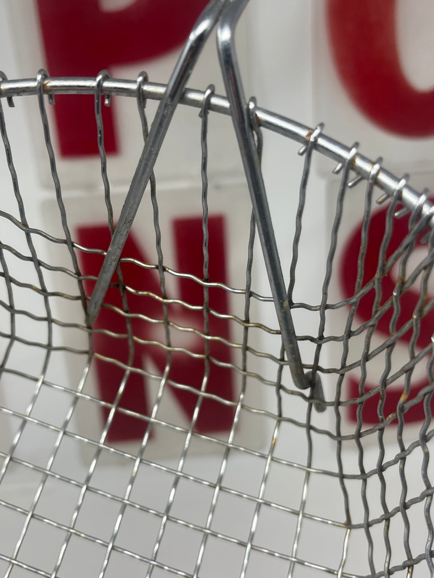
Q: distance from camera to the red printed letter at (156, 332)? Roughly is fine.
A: Approximately 62 centimetres.
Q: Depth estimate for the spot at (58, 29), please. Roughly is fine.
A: Approximately 55 centimetres.
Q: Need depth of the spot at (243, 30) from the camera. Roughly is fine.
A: Approximately 54 centimetres.
